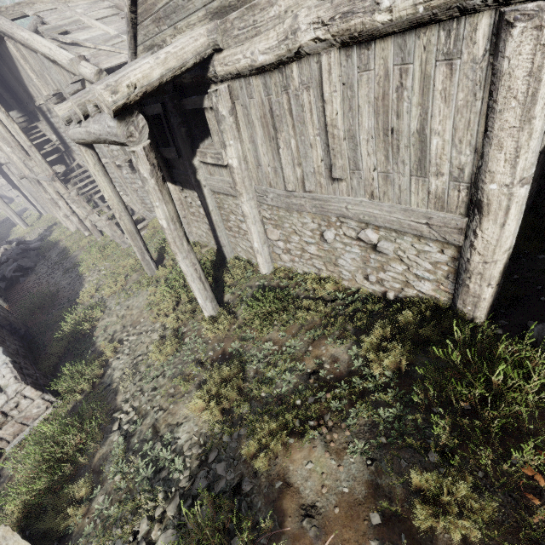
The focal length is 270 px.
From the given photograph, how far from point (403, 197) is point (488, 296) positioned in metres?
1.82

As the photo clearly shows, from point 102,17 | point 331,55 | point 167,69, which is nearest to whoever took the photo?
point 331,55

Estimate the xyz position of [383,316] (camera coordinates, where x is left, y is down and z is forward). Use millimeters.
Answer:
(-2031, 802, 4980)

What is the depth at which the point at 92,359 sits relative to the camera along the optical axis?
8.16 metres

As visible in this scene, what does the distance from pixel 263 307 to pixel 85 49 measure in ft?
40.9

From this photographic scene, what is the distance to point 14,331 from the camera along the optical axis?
34.1ft

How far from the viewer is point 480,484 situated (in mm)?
2615

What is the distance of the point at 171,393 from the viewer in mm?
5723

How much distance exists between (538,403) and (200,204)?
29.3 ft

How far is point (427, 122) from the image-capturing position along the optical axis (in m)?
3.20

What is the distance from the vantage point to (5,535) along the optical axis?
12.7ft

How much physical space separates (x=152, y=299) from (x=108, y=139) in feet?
18.4

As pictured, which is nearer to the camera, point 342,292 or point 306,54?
point 306,54

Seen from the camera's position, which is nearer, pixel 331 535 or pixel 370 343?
pixel 331 535

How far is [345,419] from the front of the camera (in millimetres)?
3752

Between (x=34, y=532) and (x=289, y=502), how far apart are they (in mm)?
4692

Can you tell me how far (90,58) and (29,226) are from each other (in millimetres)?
21361

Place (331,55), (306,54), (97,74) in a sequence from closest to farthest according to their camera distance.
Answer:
(331,55), (306,54), (97,74)

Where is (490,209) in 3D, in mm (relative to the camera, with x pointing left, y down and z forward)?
(-2533, -726, 3160)

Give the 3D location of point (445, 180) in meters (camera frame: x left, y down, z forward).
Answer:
(-2.18, -1.16, 3.43)

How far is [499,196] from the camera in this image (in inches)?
119

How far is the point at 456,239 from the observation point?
3.72m

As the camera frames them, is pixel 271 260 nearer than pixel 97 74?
Yes
